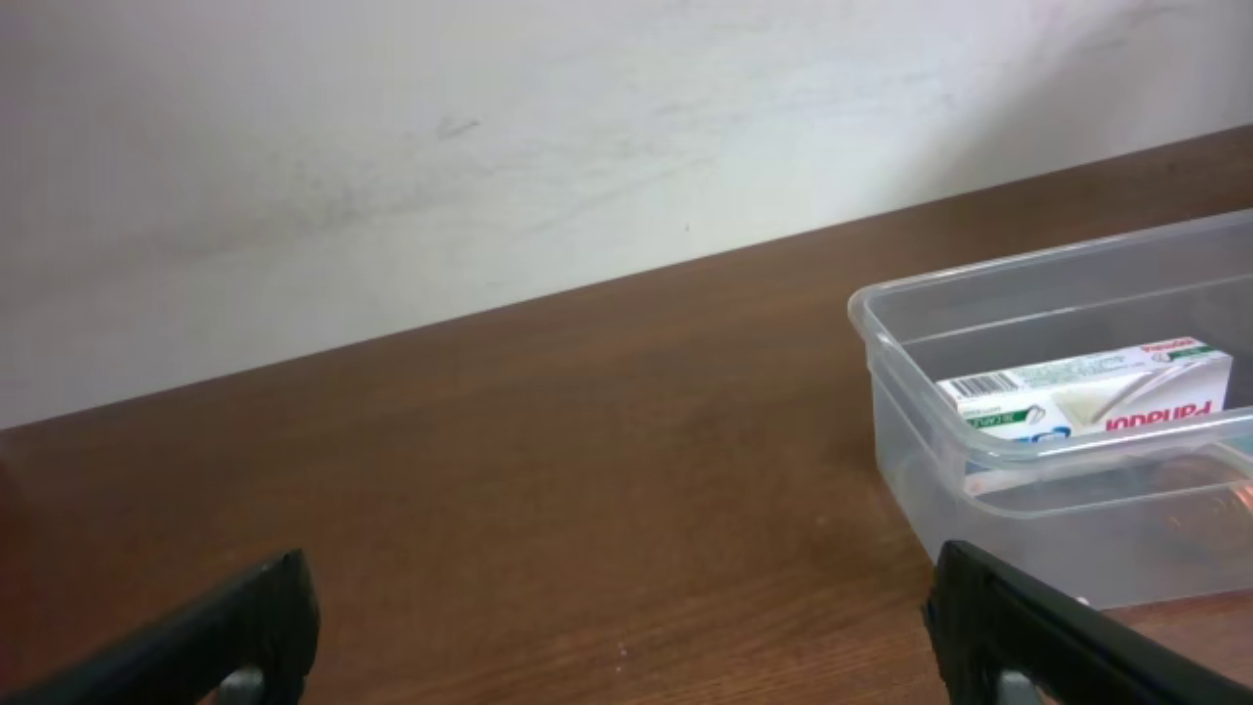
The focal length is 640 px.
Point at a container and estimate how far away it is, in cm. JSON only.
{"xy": [1124, 525], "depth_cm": 21.9}
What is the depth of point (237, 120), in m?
0.514
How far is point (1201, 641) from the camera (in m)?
0.233
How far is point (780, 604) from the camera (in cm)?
28.1
